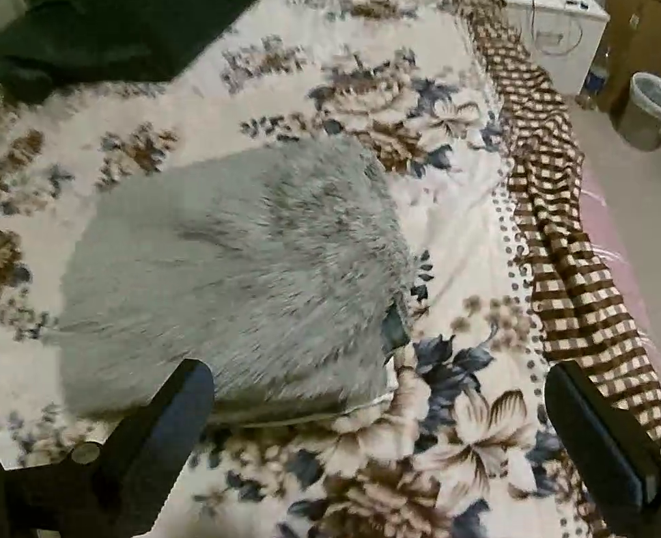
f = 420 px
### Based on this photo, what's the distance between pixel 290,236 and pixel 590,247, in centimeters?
approx 48.8 cm

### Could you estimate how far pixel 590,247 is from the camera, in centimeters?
Roughly 55.2 cm from the viewpoint.

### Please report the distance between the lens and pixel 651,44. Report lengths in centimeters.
The depth is 103.8 cm.

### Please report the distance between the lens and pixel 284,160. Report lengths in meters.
It's 0.346 m away.

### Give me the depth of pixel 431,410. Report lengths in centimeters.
Estimated at 47.1 cm.

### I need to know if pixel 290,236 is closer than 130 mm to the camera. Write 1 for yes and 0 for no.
0

